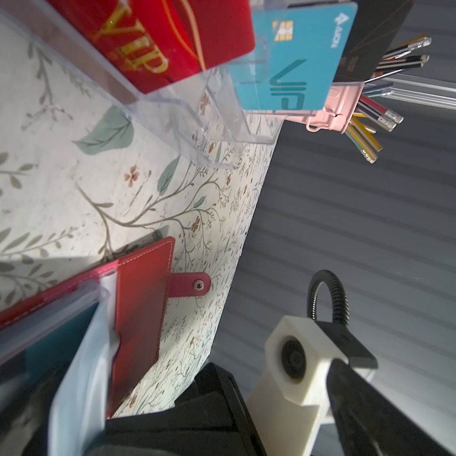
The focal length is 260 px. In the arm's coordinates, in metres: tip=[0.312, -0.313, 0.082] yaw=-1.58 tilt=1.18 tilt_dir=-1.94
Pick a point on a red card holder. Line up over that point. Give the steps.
Red card holder: at (146, 281)
Spot straight below the gripper: (76, 315)
Offset right in the image ≈ 0.047 m
Offset up in the image ≈ -0.041 m (measured parallel to the ground, though from here the point appears above the landing spot)
Image right, in the arm's axes = (cos(yaw), sin(yaw)) = (cos(-1.58), sin(-1.58)) = (-0.009, -1.000)
Image up, in the arm's axes = (-sin(yaw), cos(yaw)) = (1.000, -0.009)
Move = offset right × image right + offset up × image up = 0.047 × (-0.009, -1.000) + (-0.041) × (1.000, -0.009) = (-0.041, -0.047) m
Target = tip + move = (0.312, -0.313) + (-0.041, -0.047) = (0.271, -0.360) m
Length of the move = √((-0.041)² + (-0.047)²) = 0.062 m
Lined up to begin with (within 0.02 m)? 0.062 ≥ 0.02, so no
